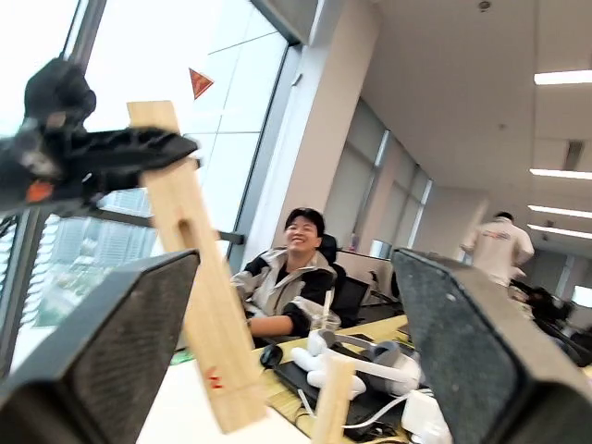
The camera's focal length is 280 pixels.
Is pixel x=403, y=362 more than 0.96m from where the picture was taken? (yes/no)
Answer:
no
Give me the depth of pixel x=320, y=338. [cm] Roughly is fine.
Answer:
78cm from the camera.
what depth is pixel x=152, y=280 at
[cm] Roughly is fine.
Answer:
Roughly 7cm.
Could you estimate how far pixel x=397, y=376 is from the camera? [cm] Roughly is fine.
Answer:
Approximately 69cm.
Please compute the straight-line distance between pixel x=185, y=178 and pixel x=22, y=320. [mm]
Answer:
About 1428mm apart.
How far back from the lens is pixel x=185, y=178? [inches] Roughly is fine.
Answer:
About 10in from the camera.
